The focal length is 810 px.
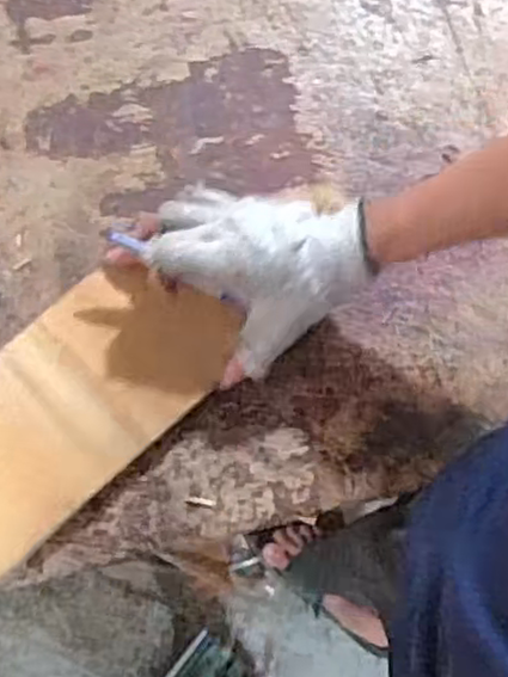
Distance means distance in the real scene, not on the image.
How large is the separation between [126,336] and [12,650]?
2.622 ft

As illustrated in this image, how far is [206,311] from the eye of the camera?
0.585m

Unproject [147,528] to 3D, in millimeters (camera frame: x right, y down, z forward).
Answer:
(-74, 130, 565)

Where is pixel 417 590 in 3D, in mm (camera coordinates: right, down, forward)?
(96, 148, 490)

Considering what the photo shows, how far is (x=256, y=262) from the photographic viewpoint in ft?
1.757

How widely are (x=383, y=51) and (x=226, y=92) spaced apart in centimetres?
14.2

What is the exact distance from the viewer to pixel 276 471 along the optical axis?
0.585 meters

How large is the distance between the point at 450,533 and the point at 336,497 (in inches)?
5.18

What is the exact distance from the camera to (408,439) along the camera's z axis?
0.600m

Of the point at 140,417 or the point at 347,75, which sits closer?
the point at 140,417

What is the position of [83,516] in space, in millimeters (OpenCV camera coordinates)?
(-118, 121, 561)

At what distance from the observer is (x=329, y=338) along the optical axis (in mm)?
615

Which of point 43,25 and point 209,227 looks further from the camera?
point 43,25

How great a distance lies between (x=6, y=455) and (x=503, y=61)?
1.688 feet

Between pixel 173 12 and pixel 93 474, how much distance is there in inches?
15.46

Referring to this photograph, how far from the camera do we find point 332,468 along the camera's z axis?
590 millimetres

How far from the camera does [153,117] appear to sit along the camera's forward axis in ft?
2.125

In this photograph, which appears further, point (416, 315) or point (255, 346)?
point (416, 315)

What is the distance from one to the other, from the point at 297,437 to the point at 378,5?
384 millimetres

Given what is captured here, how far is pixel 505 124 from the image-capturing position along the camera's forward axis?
2.205ft

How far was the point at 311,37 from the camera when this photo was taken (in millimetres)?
682
